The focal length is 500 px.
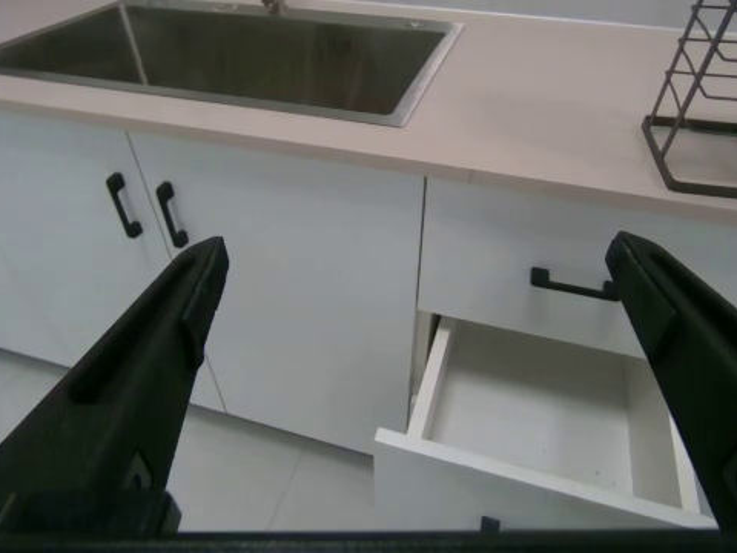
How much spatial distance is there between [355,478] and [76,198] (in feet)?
2.352

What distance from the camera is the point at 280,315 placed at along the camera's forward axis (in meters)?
0.776

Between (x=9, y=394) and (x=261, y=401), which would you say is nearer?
(x=261, y=401)

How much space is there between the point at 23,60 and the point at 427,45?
2.093 ft

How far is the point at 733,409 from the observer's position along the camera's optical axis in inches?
3.25

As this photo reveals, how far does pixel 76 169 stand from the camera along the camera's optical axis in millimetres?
706

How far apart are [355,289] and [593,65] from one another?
1.618ft

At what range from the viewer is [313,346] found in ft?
2.621

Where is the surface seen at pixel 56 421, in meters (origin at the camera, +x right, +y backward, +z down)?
(-0.047, -0.077, 0.022)

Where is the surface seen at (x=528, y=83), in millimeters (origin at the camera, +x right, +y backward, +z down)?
(223, -696, -267)

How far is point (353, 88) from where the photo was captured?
939 mm

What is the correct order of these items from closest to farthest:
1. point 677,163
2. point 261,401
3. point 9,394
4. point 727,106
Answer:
point 677,163
point 727,106
point 261,401
point 9,394

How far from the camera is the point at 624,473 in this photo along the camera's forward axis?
688 millimetres

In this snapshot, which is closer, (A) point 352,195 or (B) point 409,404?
(A) point 352,195

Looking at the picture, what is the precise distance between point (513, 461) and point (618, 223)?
14.76 inches

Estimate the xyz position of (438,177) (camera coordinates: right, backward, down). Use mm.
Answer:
(74, -530, -103)

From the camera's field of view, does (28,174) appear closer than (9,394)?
Yes

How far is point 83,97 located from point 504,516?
726 mm

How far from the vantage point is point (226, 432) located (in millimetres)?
1096

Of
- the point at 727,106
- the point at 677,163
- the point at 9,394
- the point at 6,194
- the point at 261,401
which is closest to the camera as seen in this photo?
the point at 677,163

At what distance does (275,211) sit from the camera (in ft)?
2.116

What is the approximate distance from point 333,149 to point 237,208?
0.179 meters

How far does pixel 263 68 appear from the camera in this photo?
0.970 metres
